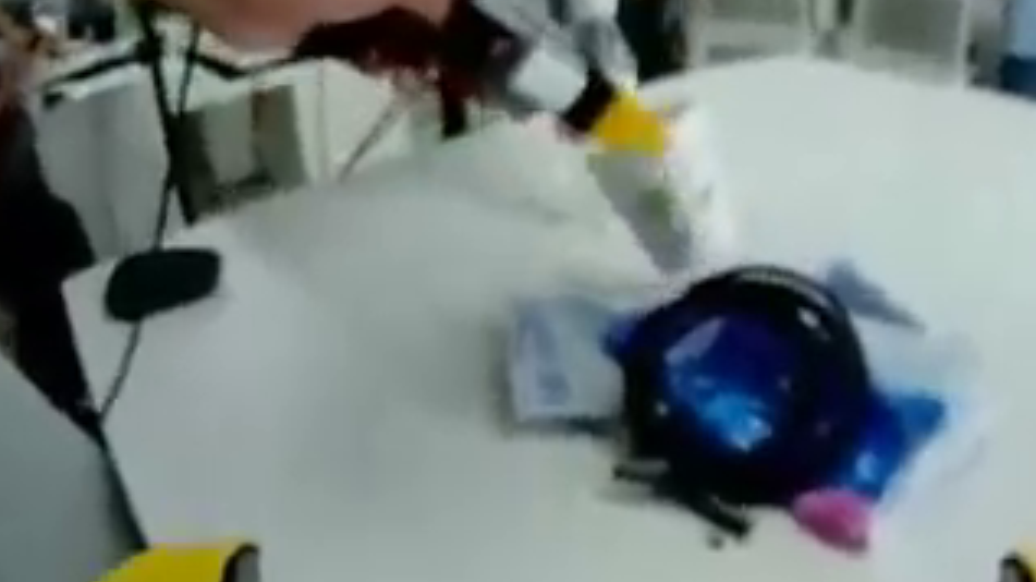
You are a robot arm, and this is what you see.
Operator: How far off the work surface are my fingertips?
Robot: 4.3 in.
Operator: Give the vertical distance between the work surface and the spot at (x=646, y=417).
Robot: 0.8 in.
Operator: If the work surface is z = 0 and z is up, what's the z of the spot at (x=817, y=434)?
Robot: 1.0 in.
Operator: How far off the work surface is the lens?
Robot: 8.4 in.
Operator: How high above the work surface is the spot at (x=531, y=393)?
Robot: 0.6 in.
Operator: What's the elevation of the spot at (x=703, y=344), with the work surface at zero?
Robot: 1.2 in.
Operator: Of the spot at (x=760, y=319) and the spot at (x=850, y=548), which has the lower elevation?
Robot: The spot at (x=850, y=548).
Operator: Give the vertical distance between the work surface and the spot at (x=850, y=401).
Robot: 1.4 in.
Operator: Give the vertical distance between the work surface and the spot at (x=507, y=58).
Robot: 6.5 in.
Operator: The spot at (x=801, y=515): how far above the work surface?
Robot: 0.0 in.
